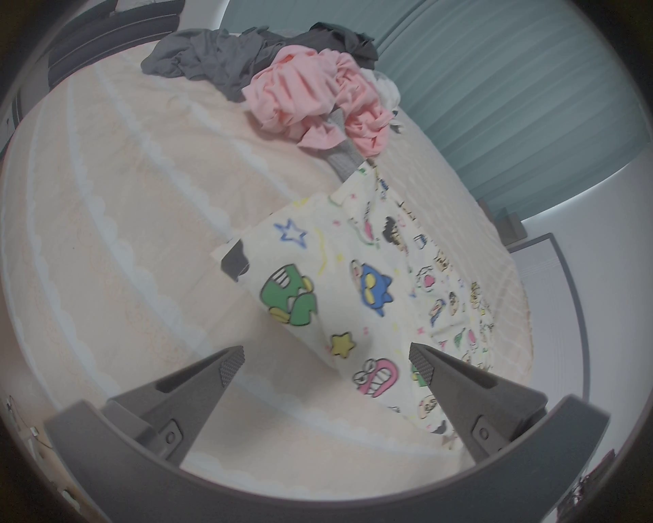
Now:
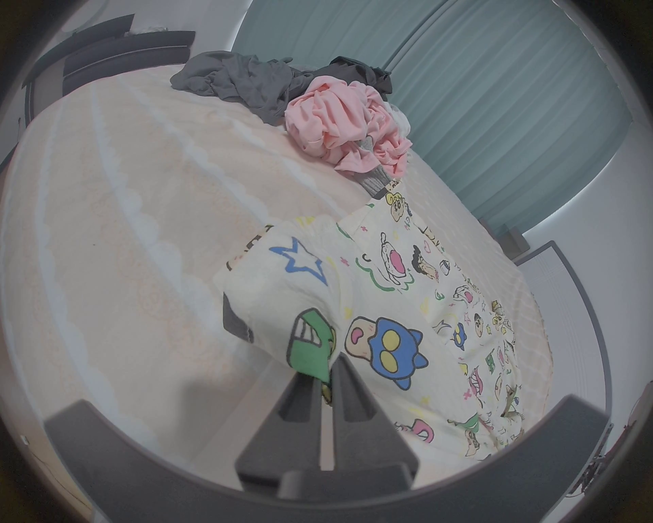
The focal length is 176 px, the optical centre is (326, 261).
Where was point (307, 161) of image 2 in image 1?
[263, 140]
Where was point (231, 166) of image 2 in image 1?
[181, 157]
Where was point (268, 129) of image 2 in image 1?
[228, 109]
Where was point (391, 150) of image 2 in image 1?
[370, 122]
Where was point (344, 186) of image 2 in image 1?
[301, 164]
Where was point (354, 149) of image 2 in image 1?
[318, 124]
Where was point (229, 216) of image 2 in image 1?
[173, 210]
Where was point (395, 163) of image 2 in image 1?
[374, 137]
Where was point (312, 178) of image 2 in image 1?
[264, 159]
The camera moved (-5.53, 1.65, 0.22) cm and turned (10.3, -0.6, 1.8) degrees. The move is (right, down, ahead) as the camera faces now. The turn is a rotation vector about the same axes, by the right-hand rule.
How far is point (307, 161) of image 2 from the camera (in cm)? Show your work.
Match in image 1: (263, 140)
Lens distortion: too large to triangulate
Estimated depth: about 21.1 cm
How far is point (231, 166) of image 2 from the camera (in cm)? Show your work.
Match in image 1: (181, 157)
Lens distortion: too large to triangulate
Estimated depth: about 14.5 cm
